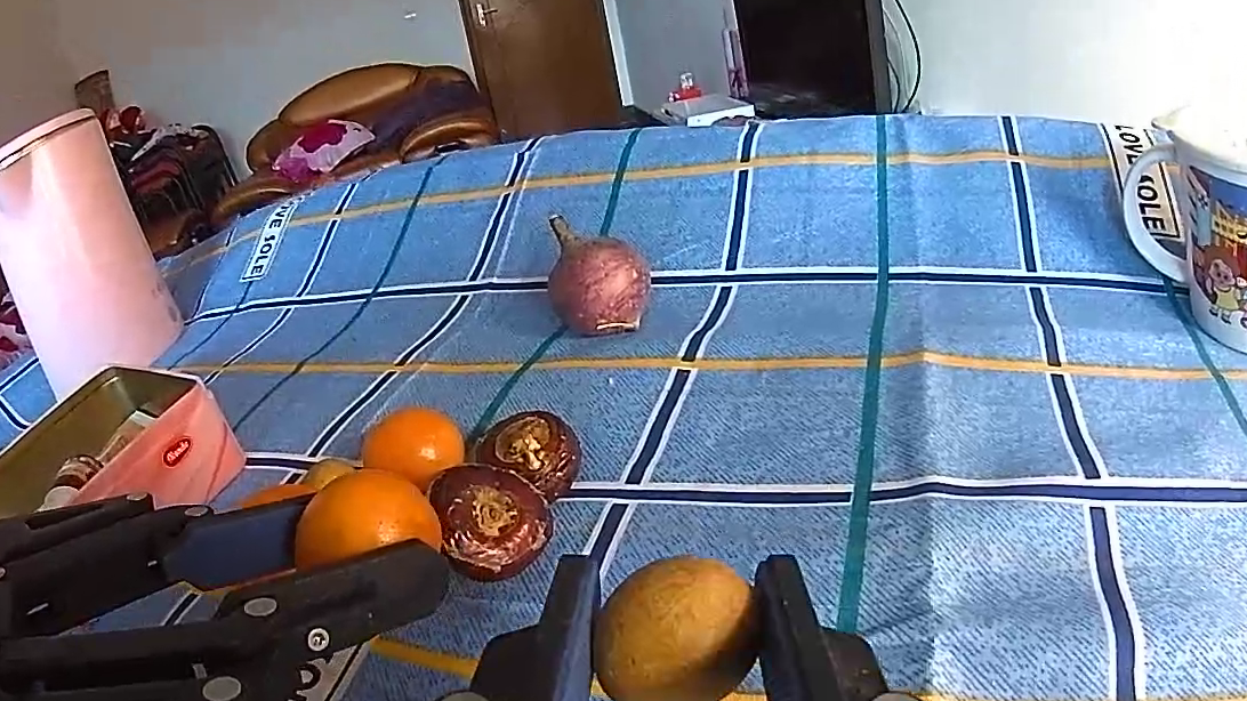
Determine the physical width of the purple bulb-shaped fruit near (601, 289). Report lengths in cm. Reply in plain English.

It's about 4.9 centimetres across.

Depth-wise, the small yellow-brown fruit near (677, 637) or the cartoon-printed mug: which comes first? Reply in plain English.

The small yellow-brown fruit.

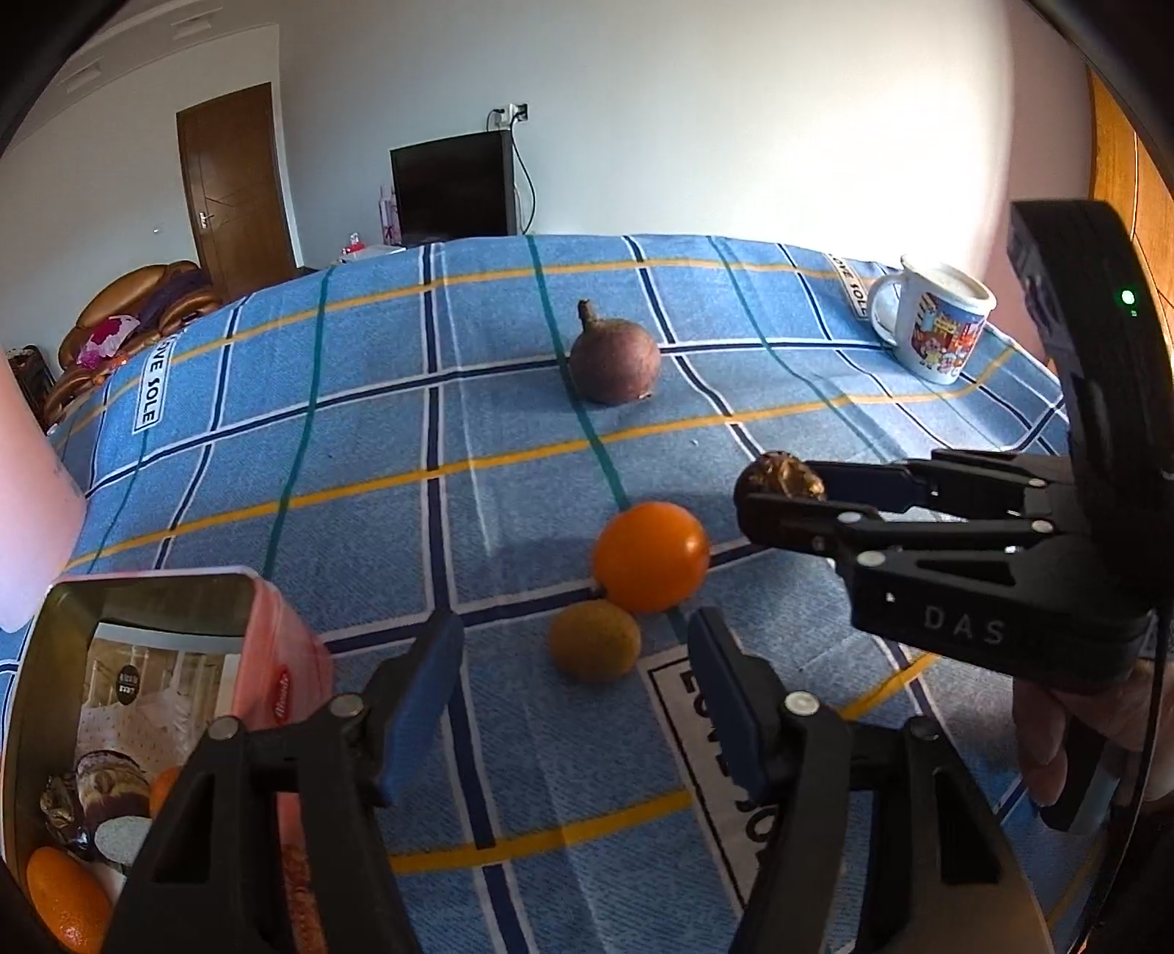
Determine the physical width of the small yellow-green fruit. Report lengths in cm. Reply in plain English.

It's about 2.7 centimetres across.

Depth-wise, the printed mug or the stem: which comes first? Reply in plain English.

The stem.

